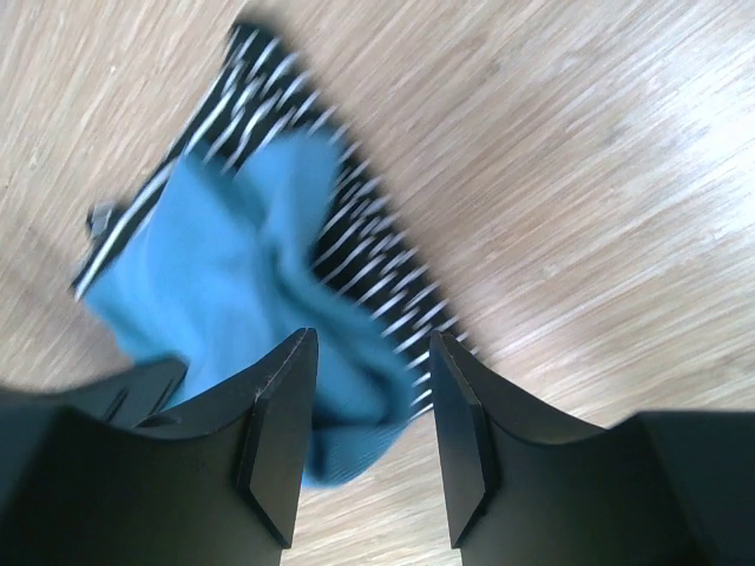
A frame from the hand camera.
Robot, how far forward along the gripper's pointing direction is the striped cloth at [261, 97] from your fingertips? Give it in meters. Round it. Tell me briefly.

0.13 meters along the approach axis.

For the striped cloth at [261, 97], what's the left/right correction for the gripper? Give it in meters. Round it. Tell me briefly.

For the striped cloth at [261, 97]: 0.06 meters left.

